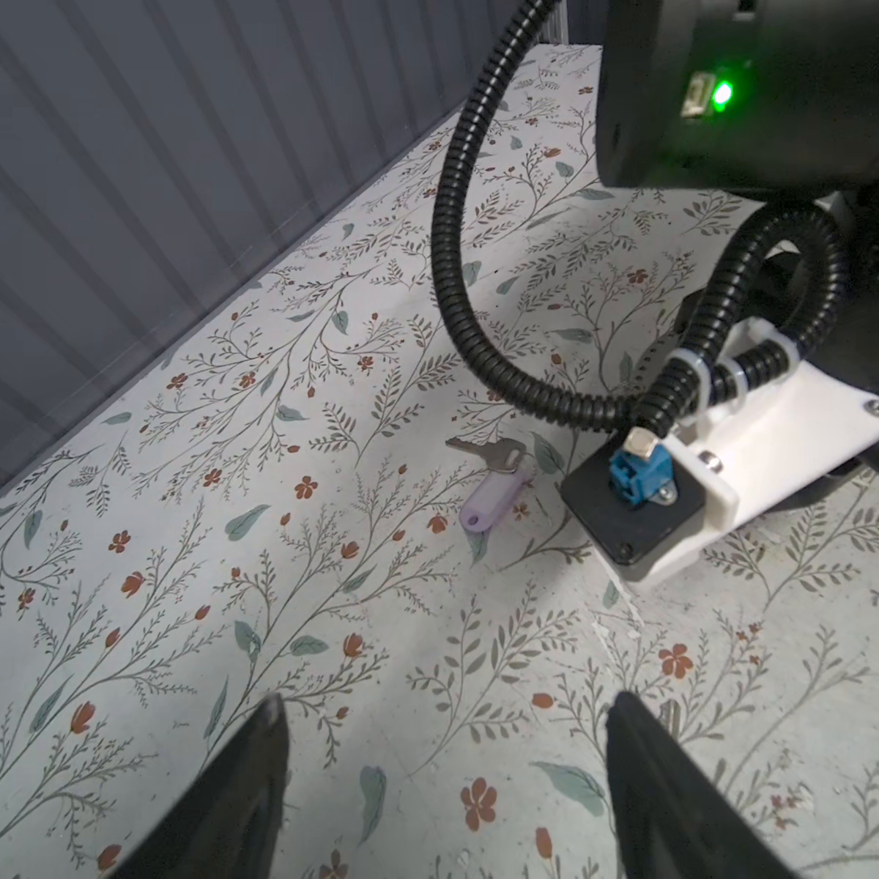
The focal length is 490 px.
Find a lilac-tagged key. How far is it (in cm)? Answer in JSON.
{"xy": [491, 499], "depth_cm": 28.9}
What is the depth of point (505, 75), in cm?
14.1
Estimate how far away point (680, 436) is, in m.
0.15
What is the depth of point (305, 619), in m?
0.28
